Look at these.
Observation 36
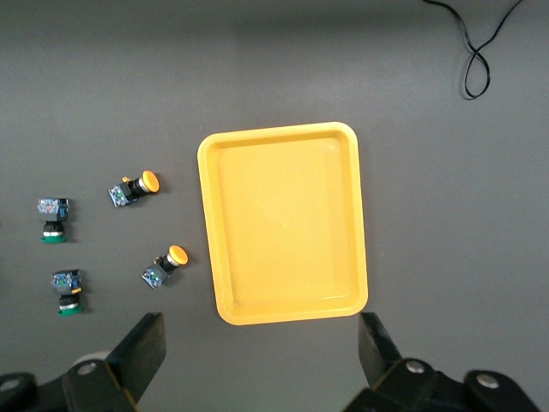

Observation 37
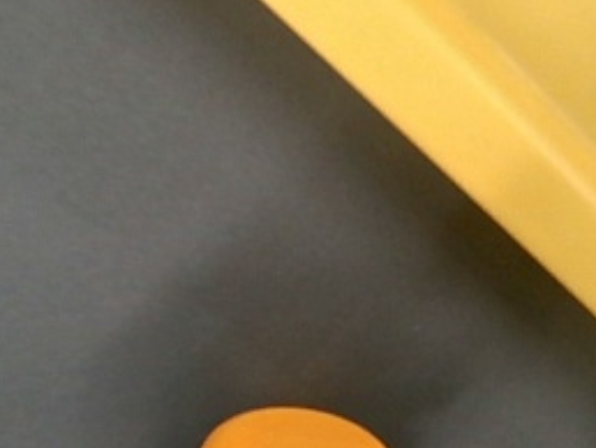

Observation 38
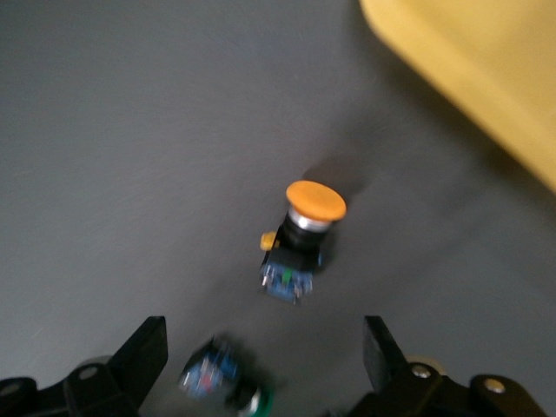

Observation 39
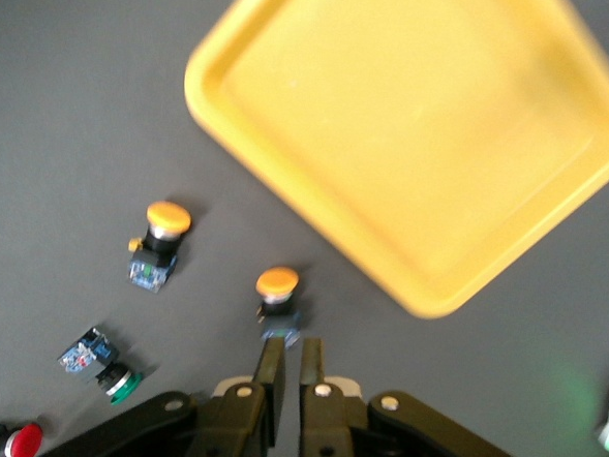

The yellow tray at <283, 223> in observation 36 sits 59.1 cm from the camera.
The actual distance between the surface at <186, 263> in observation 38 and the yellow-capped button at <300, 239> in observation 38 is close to 10.1 cm.
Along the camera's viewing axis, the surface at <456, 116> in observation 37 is 14.6 cm out.
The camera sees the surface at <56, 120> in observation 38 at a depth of 23.2 cm.
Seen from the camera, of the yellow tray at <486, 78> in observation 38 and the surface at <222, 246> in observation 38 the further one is the surface at <222, 246> in observation 38.
